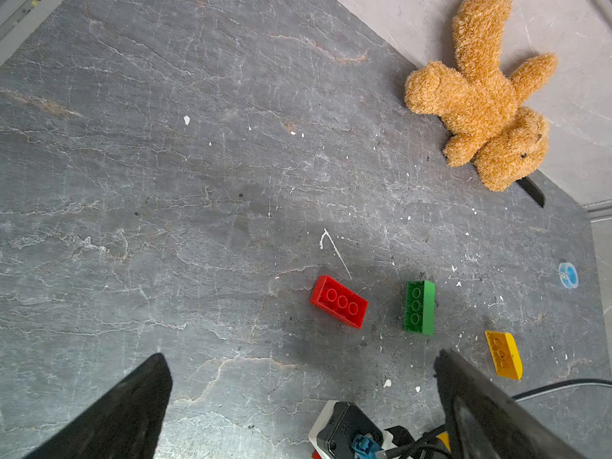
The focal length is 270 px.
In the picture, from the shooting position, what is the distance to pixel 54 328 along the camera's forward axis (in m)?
0.220

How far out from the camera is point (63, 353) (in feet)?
0.720

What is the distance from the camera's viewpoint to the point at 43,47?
0.248 metres

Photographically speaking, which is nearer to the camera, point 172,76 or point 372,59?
point 172,76

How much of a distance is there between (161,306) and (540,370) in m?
0.622

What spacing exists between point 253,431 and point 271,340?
77 millimetres

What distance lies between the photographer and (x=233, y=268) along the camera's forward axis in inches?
11.42

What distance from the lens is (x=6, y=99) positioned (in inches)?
9.03

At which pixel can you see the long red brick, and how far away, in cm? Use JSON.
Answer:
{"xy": [339, 302], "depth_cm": 31.6}

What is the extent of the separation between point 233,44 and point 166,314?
0.309 m

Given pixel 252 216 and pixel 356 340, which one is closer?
pixel 252 216

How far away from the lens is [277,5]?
1.260 feet

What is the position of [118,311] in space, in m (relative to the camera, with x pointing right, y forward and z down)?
(-0.163, 0.240, 0.066)

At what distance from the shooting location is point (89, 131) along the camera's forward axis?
0.253 metres

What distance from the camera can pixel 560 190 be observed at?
686 mm

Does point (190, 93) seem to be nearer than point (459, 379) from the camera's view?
No

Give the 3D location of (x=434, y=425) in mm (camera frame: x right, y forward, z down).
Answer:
(167, 370, 239)

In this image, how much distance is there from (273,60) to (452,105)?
298 millimetres
